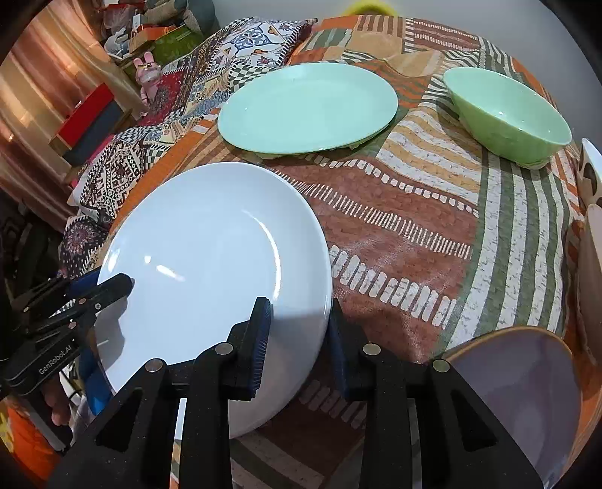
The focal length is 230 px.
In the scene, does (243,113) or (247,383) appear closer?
(247,383)

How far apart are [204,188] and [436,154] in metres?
0.18

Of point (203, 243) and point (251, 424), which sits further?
point (203, 243)

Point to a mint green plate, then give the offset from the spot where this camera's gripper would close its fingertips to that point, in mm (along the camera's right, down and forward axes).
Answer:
(309, 107), offset (13, -182, 77)

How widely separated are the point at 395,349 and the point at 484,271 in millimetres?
68

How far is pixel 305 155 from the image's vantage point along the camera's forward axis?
17.4cm

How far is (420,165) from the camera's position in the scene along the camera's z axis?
0.15 meters

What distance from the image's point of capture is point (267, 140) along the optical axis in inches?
7.38

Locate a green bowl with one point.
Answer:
(507, 116)

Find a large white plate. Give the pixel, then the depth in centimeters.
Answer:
(211, 271), 14.5 centimeters

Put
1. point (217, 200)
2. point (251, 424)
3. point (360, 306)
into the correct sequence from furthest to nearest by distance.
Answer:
point (217, 200) → point (360, 306) → point (251, 424)

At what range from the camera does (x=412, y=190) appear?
0.14 metres

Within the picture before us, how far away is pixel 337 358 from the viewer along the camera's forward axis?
8.0 centimetres

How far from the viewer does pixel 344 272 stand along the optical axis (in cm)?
12.6

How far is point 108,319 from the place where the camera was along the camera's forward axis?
138mm

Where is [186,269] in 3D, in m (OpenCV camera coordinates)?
(-0.076, 0.014, 0.151)

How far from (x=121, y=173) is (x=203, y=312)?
20.81 inches

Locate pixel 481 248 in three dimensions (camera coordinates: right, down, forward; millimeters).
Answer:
(110, -1, 105)

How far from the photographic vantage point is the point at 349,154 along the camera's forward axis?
16.3 cm

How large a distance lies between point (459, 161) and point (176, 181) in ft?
0.76
